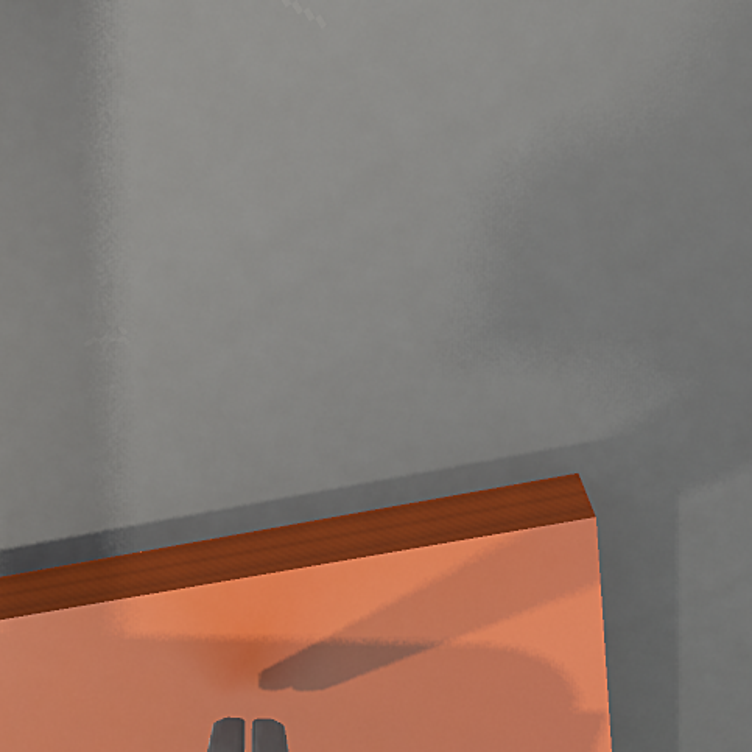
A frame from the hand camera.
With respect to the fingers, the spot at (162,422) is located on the left.
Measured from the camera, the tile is 12.4 centimeters away.
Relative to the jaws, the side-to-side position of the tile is 0.6 centimeters to the right.
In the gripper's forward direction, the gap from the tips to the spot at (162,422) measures 1.2 centimeters.
